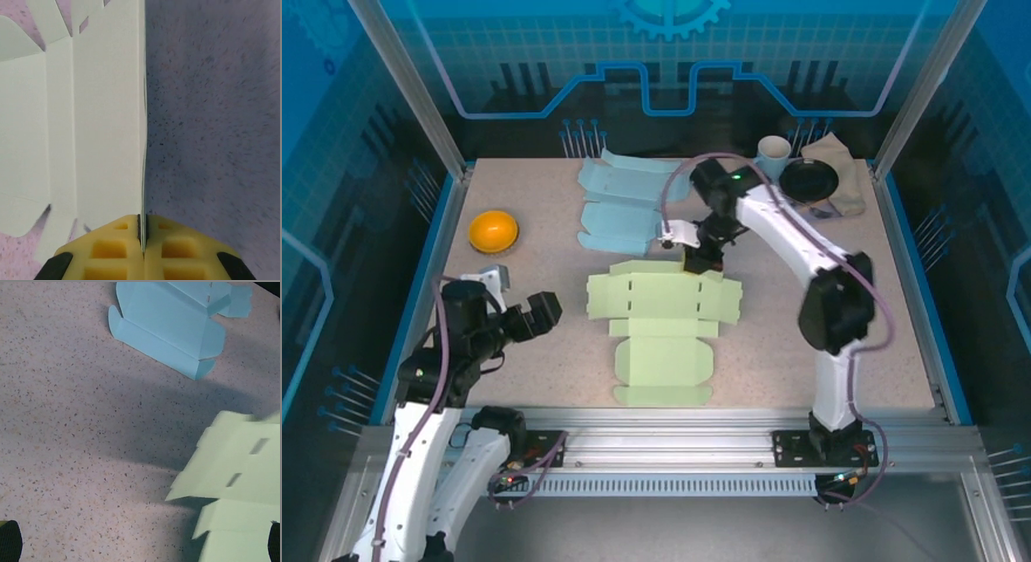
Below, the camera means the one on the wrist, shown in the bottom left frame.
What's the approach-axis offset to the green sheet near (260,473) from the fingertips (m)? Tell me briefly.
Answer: Around 0.170 m to go.
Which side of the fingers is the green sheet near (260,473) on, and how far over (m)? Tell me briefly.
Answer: Should be 0.127 m right.
